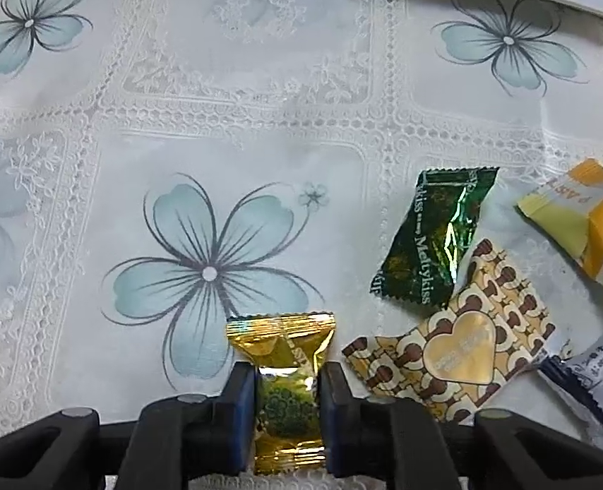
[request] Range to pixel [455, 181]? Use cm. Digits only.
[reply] 18.6
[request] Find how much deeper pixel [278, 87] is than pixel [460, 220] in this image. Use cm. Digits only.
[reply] 4.3
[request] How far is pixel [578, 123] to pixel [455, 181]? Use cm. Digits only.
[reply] 8.4
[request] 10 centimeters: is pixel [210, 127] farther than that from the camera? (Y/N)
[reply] Y
